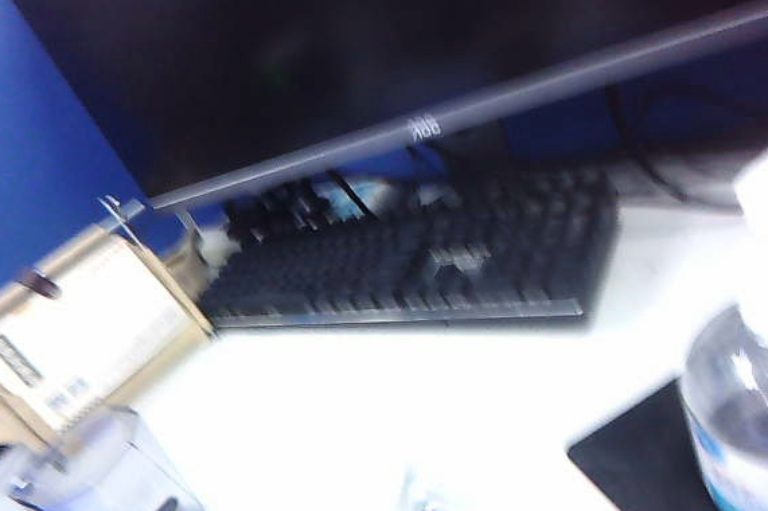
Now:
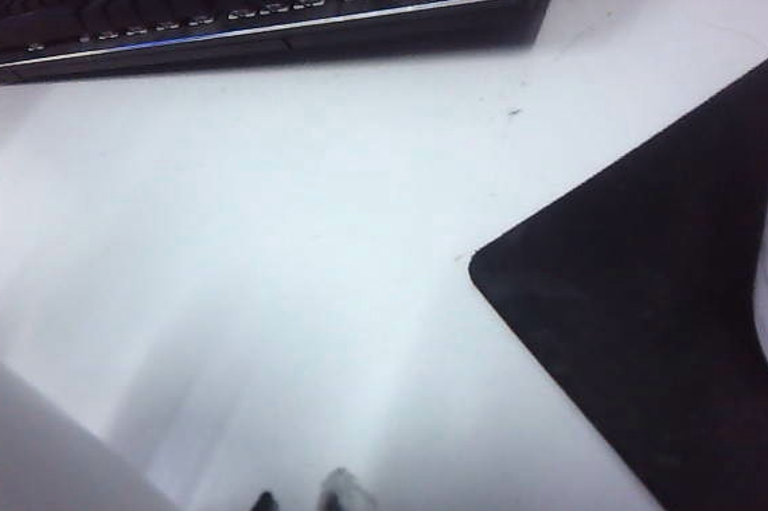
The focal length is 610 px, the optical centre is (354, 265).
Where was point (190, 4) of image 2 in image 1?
[387, 300]
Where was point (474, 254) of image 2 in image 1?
[568, 448]
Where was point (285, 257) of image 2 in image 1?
[459, 448]
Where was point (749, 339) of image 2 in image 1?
[706, 489]
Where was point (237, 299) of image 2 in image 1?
[433, 471]
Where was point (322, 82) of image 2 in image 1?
[466, 346]
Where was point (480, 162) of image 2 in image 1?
[567, 398]
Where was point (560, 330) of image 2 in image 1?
[617, 486]
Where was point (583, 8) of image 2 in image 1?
[617, 314]
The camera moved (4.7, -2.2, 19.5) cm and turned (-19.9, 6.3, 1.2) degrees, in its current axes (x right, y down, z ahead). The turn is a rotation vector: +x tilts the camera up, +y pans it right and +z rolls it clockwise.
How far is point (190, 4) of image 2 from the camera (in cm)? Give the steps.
Same point in image 1: (387, 300)
Lens distortion: small
Without the rotation = (387, 300) rotated by (19.9, -6.3, -1.2) degrees = (318, 83)
Parallax in x = 318 − 190 = 128 px
Pixels from centre = 318 − 354 = -36 px
Depth = (focal length × move right − pixels from centre × move ahead) / parallax = (610 × 4.7 − (-36) × 19.5) / 128 = (2867 − (-702)) / 128 = 3569 / 128 = 27.9 cm
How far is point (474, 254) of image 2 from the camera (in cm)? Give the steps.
Same point in image 1: (568, 448)
Lens distortion: small
Without the rotation = (568, 448) rotated by (19.9, -6.3, -1.2) degrees = (489, 225)
Parallax in y = 225 − 254 = -29 px
Pixels from centre = 225 − 265 = -40 px
Depth = (focal length × move down − pixels from centre × move ahead) / parallax = (610 × (-2.2) − (-40) × 19.5) / (-29) = (-1342 − (-780)) / (-29) = -562 / (-29) = 19.4 cm
